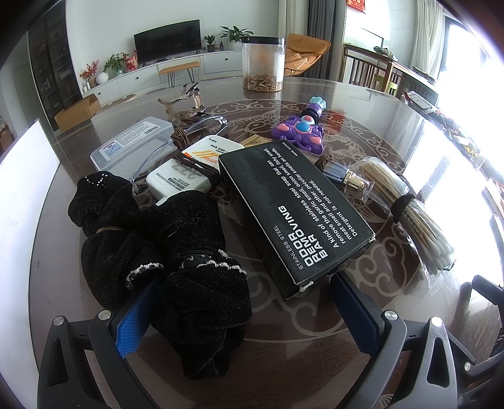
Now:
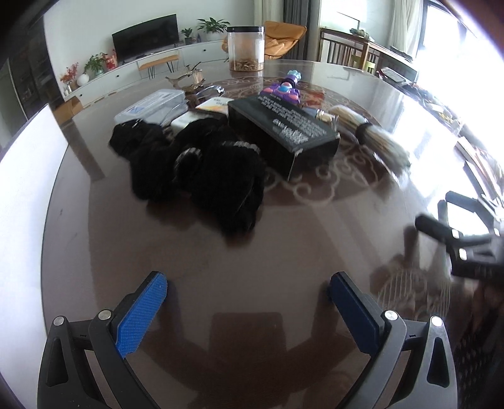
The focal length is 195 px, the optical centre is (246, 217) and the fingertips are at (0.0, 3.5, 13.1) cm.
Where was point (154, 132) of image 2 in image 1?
[118, 200]
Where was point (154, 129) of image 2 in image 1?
[119, 194]
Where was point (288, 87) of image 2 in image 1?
[309, 123]
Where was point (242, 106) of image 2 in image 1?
[238, 169]
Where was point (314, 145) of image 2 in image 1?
[334, 265]
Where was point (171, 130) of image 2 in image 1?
[147, 187]
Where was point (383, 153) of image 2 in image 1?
[420, 242]
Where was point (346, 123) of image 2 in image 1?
[381, 190]
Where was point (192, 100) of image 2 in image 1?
[181, 139]
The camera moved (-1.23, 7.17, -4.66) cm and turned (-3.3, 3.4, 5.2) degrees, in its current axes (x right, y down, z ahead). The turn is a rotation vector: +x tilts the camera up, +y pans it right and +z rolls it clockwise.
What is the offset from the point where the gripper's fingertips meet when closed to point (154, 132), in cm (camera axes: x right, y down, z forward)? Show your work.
In image 1: (118, 200)
Lens distortion: too large to triangulate
Depth ≈ 15.1 cm
Right of the camera ≈ -8.4 cm
Down from the camera ≈ -7.8 cm
From the fingertips = (right, down, depth) − fingertips = (-8.4, -7.8, 15.1) − (0.0, 3.5, 13.1) = (-8.4, -11.3, 2.0) cm
If I closed now, would that point be between the fingertips? no
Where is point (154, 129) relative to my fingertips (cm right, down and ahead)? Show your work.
In image 1: (119, 194)
Lens distortion: too large to triangulate
Depth ≈ 15.4 cm
Right of the camera ≈ -8.7 cm
Down from the camera ≈ -8.3 cm
From the fingertips = (right, down, depth) − fingertips = (-8.7, -8.3, 15.4) − (0.0, 3.5, 13.1) = (-8.7, -11.8, 2.3) cm
If I closed now, would that point be between the fingertips? no
